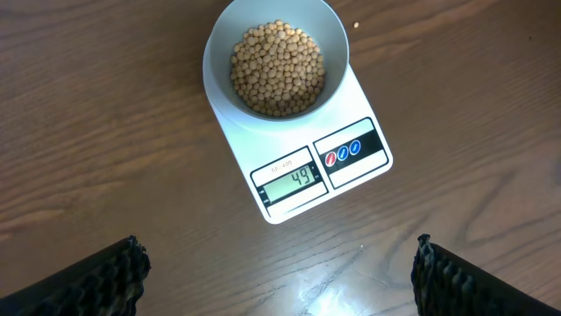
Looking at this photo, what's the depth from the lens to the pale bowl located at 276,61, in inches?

10.5 inches

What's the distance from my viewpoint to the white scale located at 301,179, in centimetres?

29.9 centimetres

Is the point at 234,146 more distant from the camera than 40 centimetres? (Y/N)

N

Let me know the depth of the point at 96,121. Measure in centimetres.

31.6 centimetres

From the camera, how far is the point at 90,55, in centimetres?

32.2 centimetres

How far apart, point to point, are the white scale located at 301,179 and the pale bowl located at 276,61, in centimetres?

12.1 centimetres

